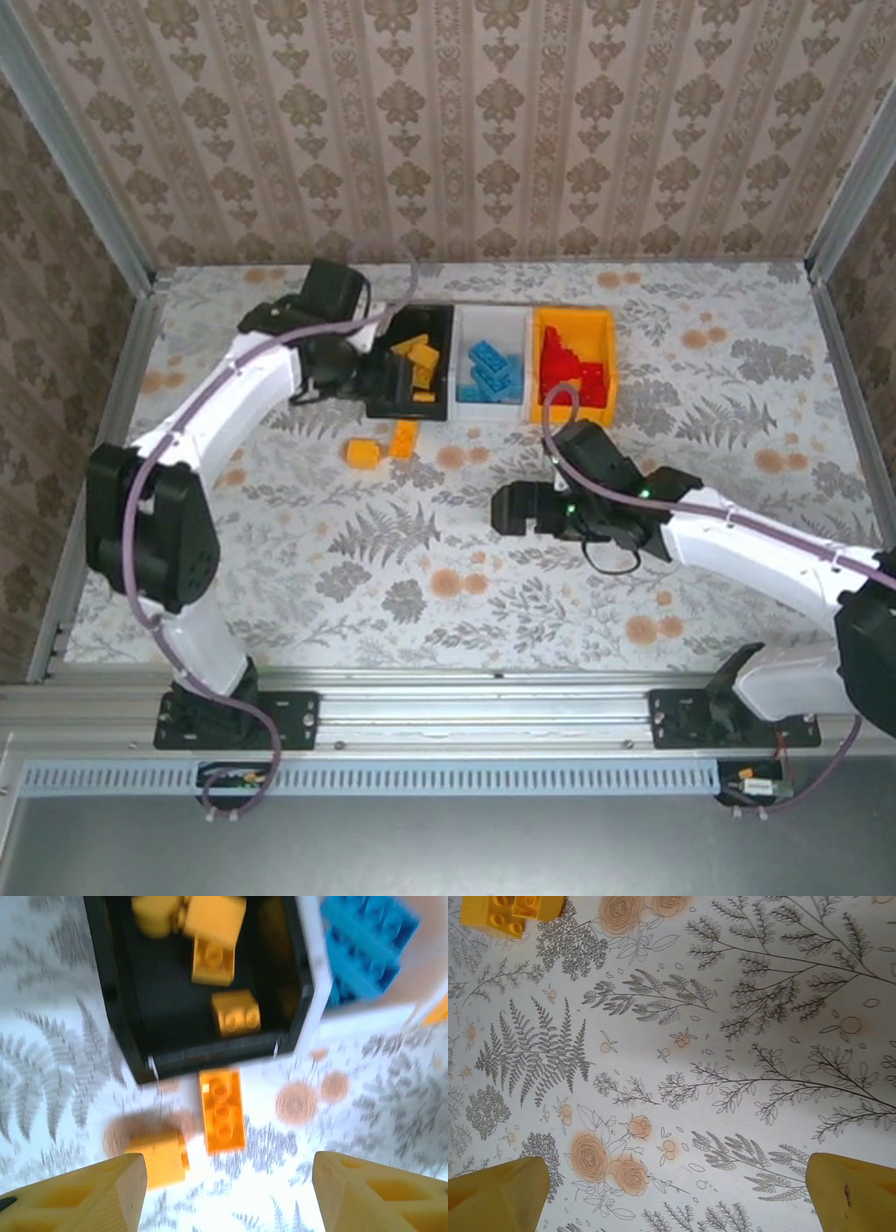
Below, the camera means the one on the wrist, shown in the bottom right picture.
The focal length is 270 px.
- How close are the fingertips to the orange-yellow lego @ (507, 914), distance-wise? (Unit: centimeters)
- 25.9 cm
